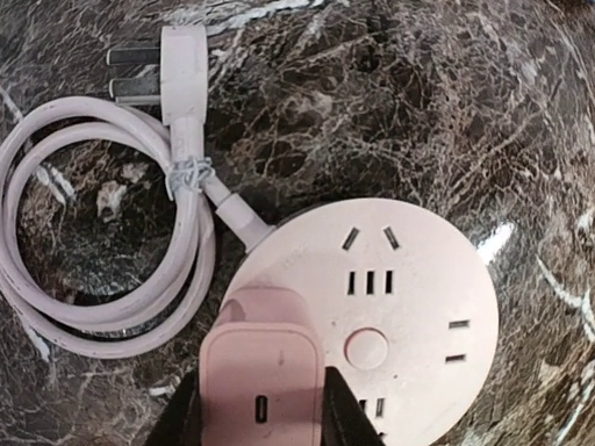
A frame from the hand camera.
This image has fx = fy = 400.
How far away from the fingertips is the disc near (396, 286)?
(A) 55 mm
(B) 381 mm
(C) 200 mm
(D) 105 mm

A

